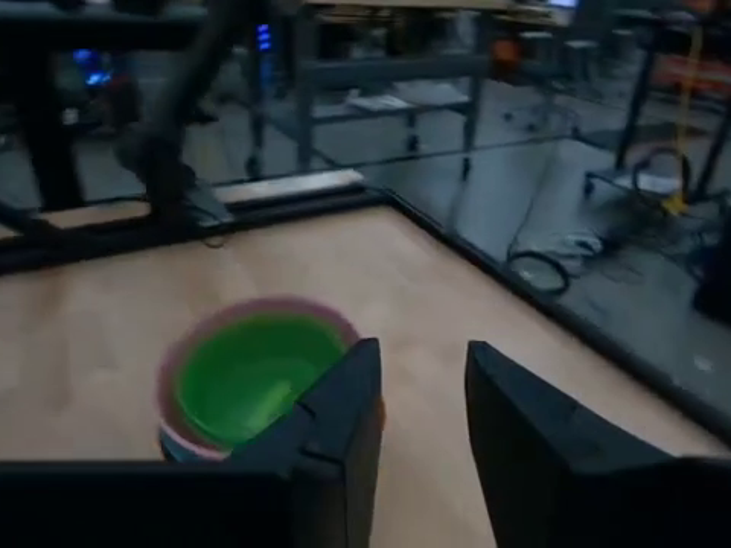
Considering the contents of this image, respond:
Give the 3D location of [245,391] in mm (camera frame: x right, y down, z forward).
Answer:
(-91, 90, 378)

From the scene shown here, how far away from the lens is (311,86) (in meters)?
2.309

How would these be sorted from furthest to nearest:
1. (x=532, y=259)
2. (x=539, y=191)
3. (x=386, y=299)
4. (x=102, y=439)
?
1. (x=539, y=191)
2. (x=532, y=259)
3. (x=386, y=299)
4. (x=102, y=439)

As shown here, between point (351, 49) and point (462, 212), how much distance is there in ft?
3.432

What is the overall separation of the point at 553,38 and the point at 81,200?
14.090ft

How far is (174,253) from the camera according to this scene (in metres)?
0.713

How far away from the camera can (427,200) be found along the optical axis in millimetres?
2896

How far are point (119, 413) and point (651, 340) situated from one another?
6.223 feet

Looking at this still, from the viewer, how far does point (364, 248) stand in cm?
74.7

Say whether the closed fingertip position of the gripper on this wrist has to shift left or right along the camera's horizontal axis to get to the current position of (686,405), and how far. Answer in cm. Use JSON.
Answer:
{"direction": "right", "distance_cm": 30.7}

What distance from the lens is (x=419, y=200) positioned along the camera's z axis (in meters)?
2.892

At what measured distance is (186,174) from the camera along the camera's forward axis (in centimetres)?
70.4

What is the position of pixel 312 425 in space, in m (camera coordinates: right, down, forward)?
(-0.007, 0.021, 0.068)

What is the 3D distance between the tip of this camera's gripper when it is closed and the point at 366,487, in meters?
0.033

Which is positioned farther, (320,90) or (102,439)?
(320,90)

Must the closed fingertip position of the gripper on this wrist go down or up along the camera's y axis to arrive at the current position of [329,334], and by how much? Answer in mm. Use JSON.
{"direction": "down", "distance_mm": 28}

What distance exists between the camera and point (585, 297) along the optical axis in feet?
6.813

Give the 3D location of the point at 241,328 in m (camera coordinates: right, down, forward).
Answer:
(-0.100, 0.044, 0.399)

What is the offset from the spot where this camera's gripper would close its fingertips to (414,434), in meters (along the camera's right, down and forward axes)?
(0.034, 0.128, 0.343)

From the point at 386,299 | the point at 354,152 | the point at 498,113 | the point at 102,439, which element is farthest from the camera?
the point at 498,113

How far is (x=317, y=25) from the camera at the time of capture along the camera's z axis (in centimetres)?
222.7

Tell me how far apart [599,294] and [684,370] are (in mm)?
483

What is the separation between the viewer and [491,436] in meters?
0.081

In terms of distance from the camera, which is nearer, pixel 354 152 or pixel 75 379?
pixel 75 379

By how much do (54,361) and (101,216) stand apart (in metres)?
0.318

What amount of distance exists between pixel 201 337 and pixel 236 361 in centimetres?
3.3

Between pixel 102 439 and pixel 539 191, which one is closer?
pixel 102 439
